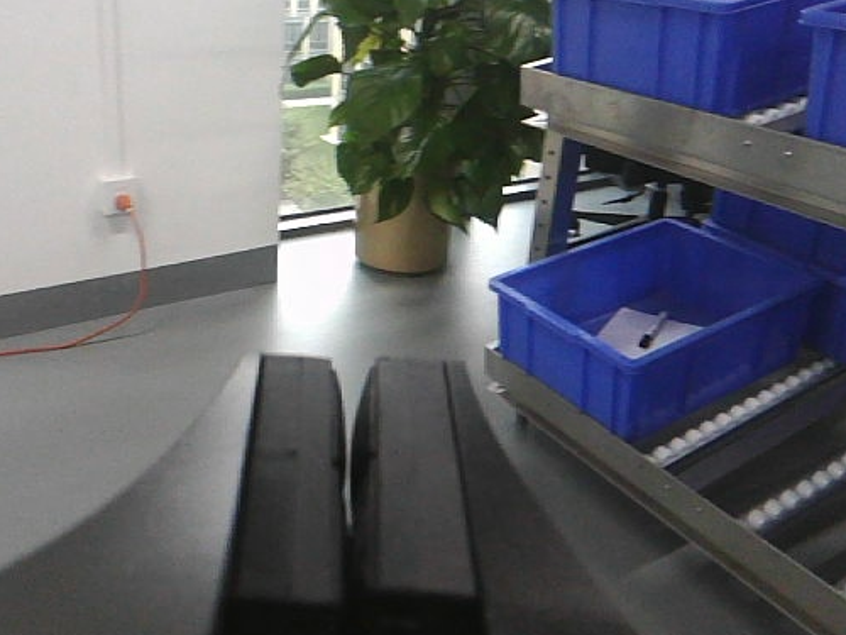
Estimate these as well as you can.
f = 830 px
how wide is the blue crate at (630, 275), more than 0.29 metres?
Yep.
Depth to the blue crate at (630, 275), please. (in m)
1.78 metres.
